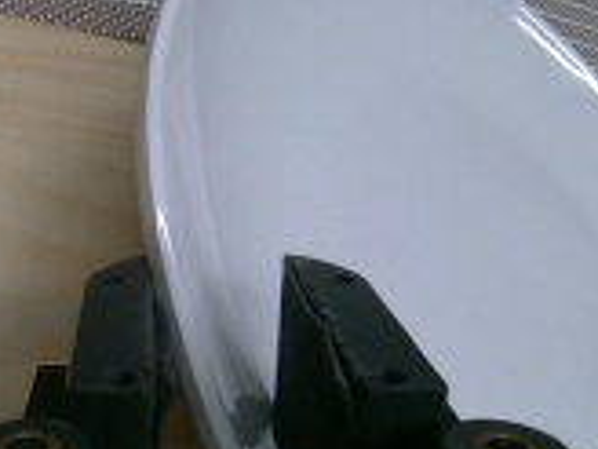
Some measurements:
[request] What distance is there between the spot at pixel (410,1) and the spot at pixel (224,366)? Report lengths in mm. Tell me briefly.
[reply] Straight-line distance, the spot at pixel (410,1) to the spot at pixel (224,366): 142 mm.
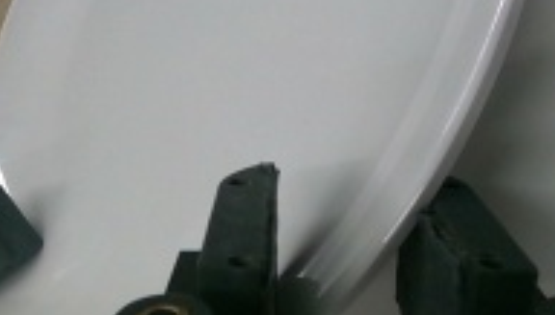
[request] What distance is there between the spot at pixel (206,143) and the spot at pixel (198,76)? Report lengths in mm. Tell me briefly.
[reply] Straight-line distance, the spot at pixel (206,143) to the spot at pixel (198,76): 23 mm.
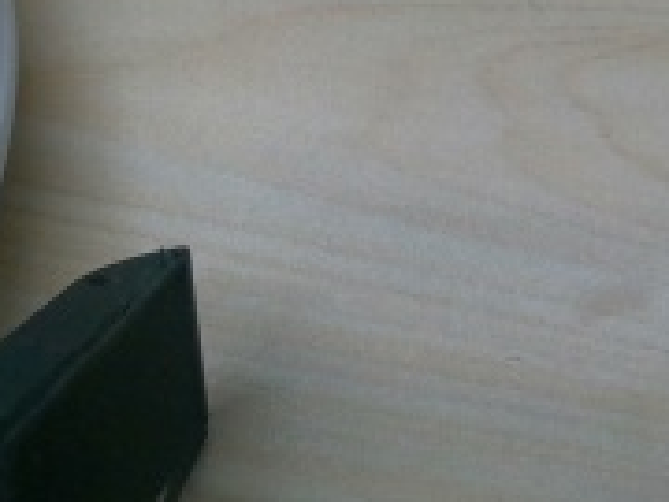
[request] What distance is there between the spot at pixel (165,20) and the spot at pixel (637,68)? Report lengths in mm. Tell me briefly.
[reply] Straight-line distance, the spot at pixel (165,20) to the spot at pixel (637,68): 76 mm.
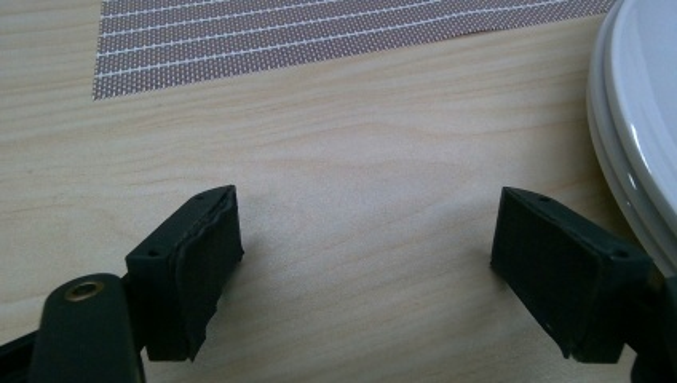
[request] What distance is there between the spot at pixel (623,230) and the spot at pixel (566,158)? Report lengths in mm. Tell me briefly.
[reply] Straight-line distance, the spot at pixel (623,230) to the spot at pixel (566,158): 29 mm.
